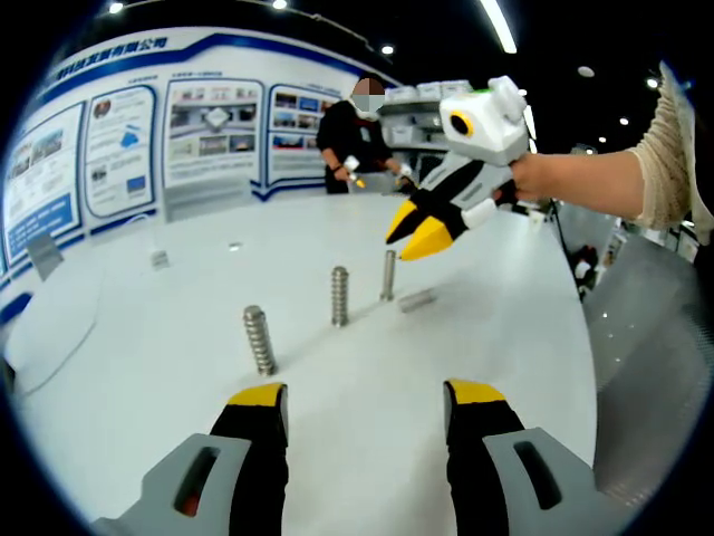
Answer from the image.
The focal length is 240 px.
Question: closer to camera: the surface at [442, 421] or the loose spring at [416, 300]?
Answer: The surface at [442, 421]

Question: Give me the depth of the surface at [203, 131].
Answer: 1.400 m

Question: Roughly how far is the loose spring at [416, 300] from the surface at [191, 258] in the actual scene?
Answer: 0.405 m

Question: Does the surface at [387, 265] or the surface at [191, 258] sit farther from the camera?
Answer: The surface at [191, 258]

